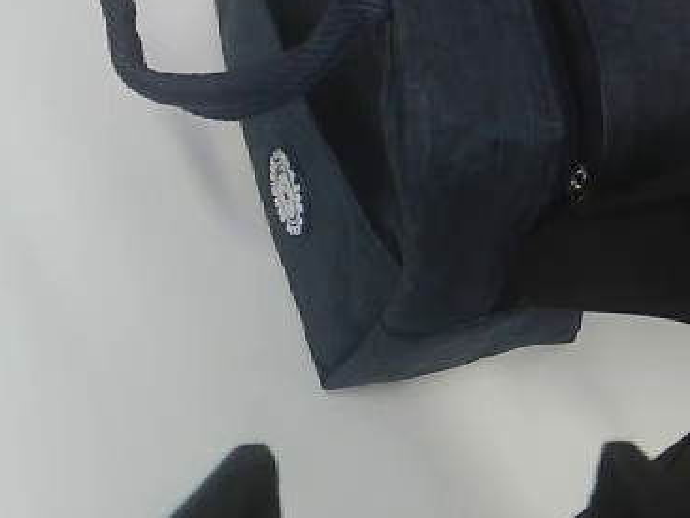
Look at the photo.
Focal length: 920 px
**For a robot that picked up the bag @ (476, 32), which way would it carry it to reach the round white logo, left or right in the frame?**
Left.

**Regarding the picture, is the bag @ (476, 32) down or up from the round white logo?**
Up.

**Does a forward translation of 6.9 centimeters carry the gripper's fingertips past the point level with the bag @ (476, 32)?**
No.

